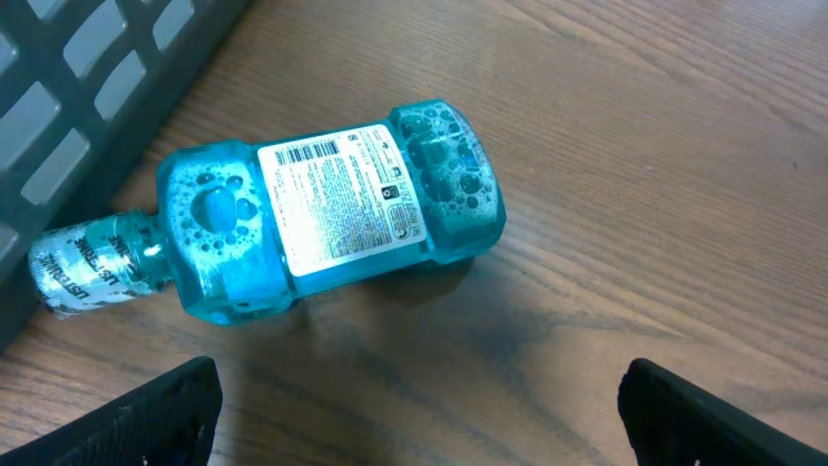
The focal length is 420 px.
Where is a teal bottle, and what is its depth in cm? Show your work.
Position in the image: (294, 215)
Endpoints: (34, 276), (492, 172)
Size in the image = sqrt((492 - 34)^2 + (276 - 172)^2) = 470 px
True size ≈ 17.1 cm
Distance from the camera = focal length * true size / size in the image = 420 * 17.1 / 470 = 15.3 cm
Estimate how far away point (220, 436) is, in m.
0.158
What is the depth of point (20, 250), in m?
0.135
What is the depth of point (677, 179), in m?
0.251
